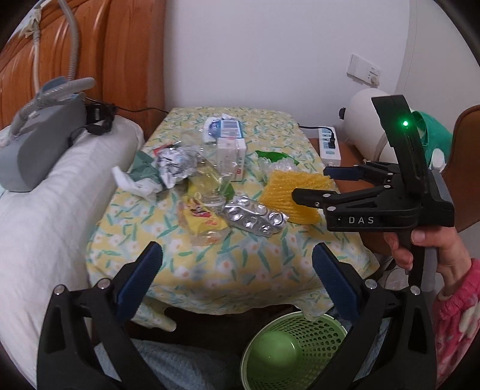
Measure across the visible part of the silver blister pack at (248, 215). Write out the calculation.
Real span ≈ 7.4 cm
Edge pixels: (224, 204), (281, 230)
Span in pixels = √((281 − 224)² + (230 − 204)²) = 63 px
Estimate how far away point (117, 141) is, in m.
0.308
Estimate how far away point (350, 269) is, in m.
0.075
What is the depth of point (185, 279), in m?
0.188
